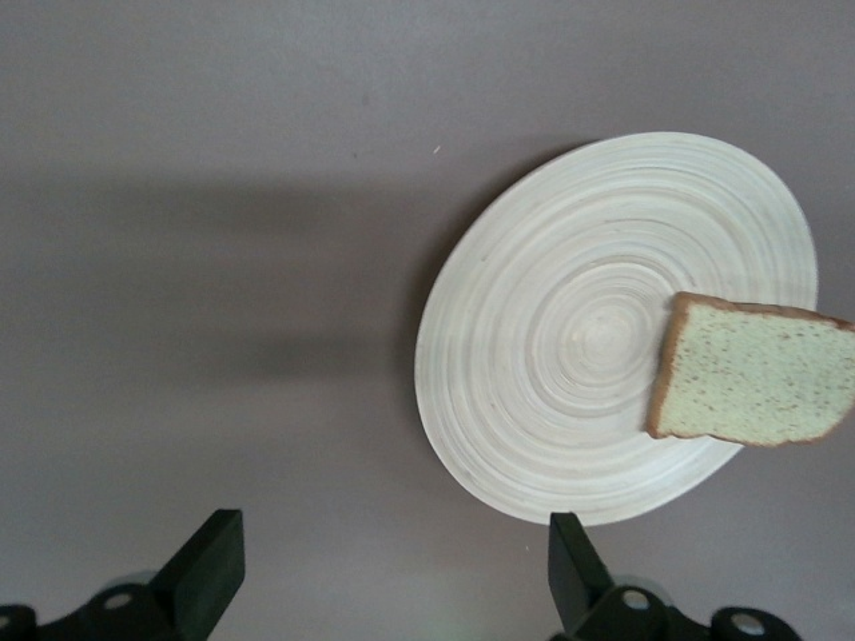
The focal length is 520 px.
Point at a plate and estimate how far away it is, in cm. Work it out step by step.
Pixel: (541, 327)
Opposite edges: (509, 514), (707, 138)
Span in pixels = √((707 − 509)² + (514 − 138)²) = 425 px
Real span ≈ 29.5 cm
Depth = focal length × real span / span in pixels = 520 × 29.5 / 425 = 36.1 cm
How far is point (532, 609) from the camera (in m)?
0.50
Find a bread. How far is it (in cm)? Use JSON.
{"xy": [752, 374], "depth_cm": 37.8}
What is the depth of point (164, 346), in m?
0.33
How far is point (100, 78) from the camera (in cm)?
26.9
